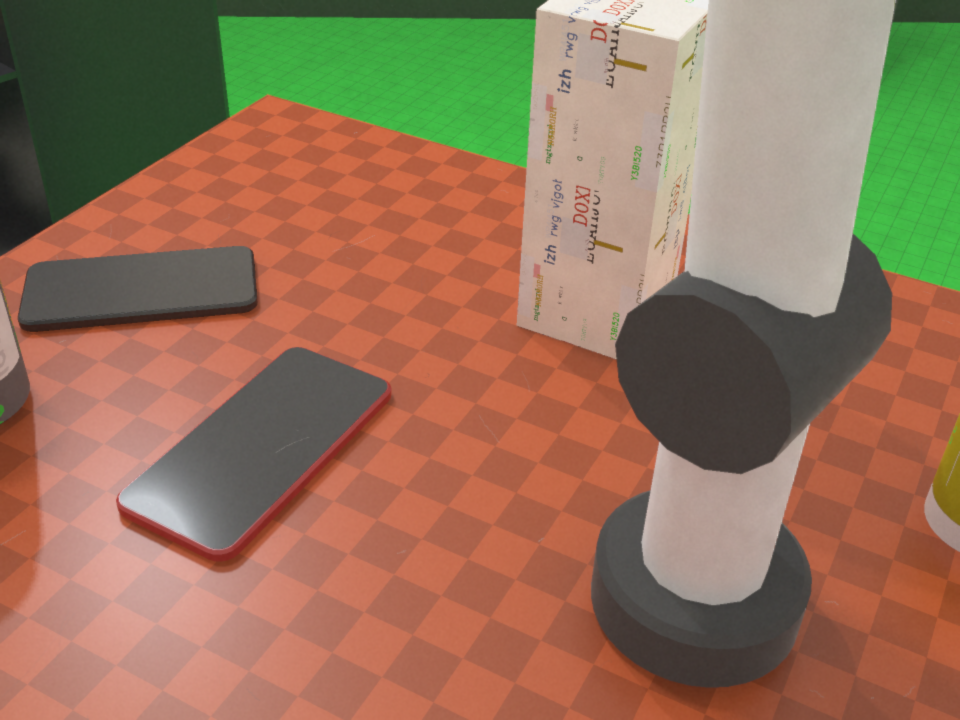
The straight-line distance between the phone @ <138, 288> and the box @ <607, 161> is 12 inches.
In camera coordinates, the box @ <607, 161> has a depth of 24 inches.
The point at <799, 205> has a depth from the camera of 14 inches.
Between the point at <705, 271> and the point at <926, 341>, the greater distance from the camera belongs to the point at <926, 341>.
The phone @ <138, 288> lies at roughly 28 inches from the camera.
